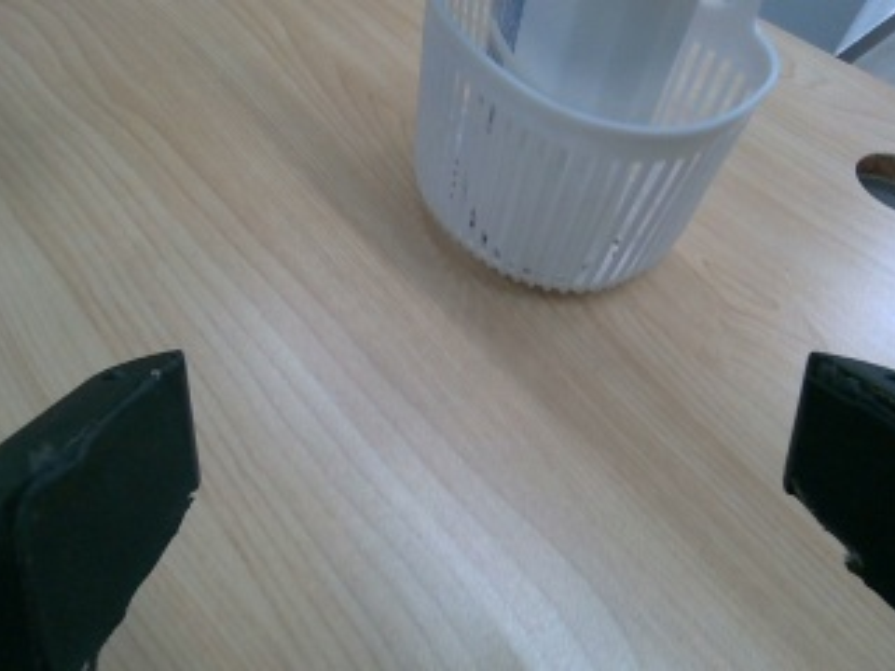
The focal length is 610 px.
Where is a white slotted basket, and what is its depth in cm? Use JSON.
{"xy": [560, 188], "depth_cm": 20.3}
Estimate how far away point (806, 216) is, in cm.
29.5
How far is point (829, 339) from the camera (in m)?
0.253
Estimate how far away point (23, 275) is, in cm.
24.8
